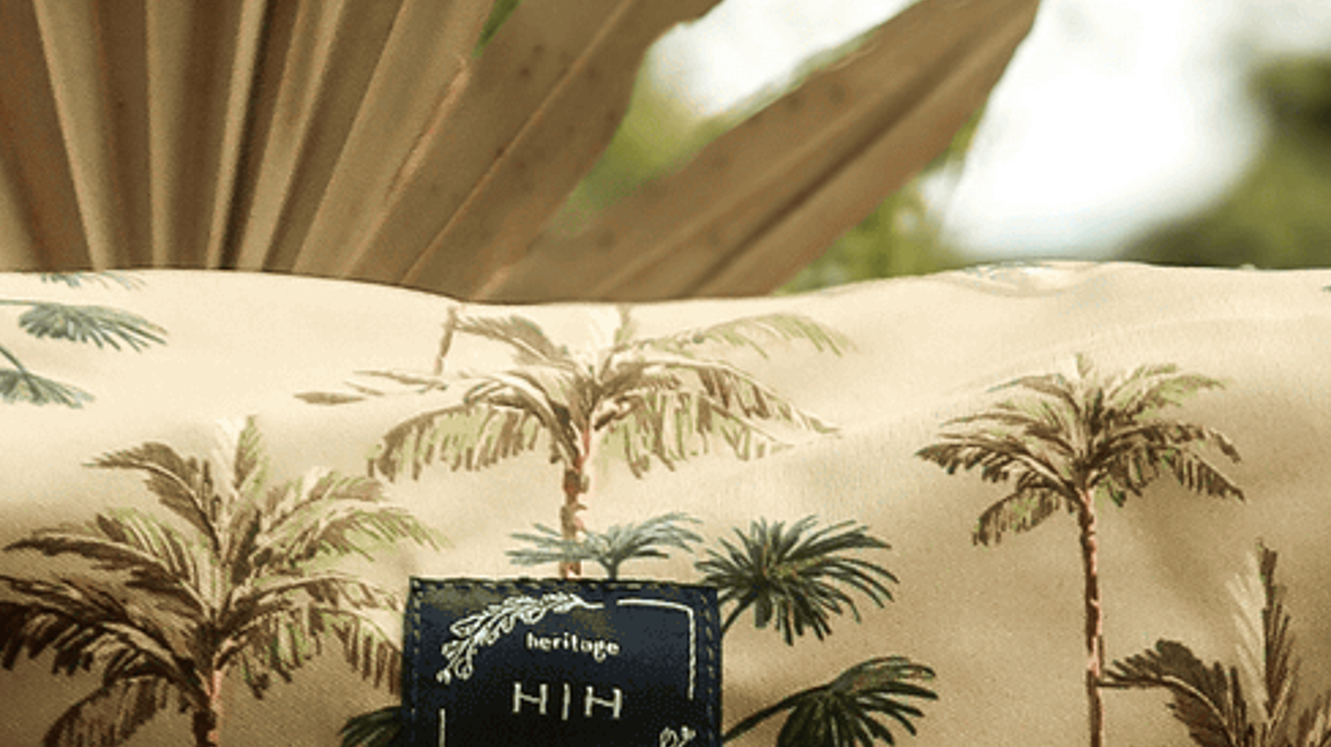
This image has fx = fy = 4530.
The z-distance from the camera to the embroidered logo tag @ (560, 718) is 442 mm.
